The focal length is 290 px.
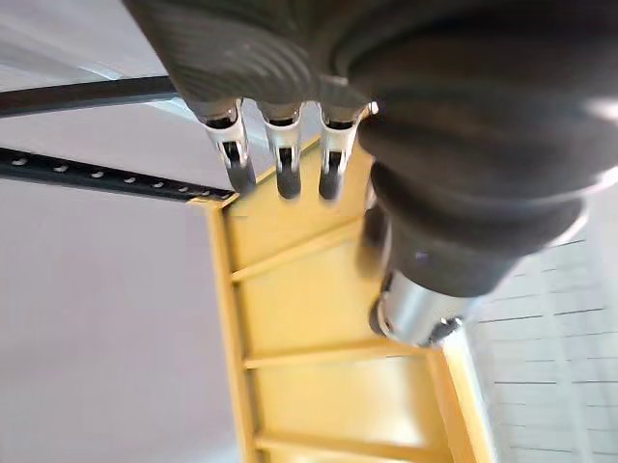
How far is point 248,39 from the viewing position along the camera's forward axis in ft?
0.201

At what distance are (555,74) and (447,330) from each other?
0.106m

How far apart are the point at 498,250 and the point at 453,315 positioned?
5.0cm

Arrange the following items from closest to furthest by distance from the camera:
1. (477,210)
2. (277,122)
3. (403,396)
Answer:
(477,210)
(277,122)
(403,396)

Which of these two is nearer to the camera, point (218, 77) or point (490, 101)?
point (490, 101)

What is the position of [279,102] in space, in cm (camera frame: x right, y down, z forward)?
(-1.1, -4.0, 8.5)

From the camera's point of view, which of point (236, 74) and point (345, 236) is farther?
point (345, 236)

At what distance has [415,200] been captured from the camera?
0.068 meters

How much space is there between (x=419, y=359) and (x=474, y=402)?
0.045 metres

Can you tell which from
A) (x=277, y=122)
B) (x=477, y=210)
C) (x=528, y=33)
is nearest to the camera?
(x=528, y=33)

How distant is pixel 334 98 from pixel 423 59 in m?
0.031

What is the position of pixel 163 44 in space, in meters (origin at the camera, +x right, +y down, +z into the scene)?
(-0.033, -0.042, 0.063)

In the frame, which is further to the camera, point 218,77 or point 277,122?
point 277,122

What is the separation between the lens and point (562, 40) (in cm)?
3.9

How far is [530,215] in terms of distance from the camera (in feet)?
0.202

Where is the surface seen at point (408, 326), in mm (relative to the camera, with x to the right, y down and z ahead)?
(43, 41, 137)

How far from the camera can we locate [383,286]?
5.65 inches

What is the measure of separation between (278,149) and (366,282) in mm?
143

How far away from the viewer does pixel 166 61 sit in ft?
0.219

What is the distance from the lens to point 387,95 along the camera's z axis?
0.054 m

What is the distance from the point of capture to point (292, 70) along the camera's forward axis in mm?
68

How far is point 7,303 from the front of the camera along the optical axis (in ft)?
1.823

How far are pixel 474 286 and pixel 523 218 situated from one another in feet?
0.100
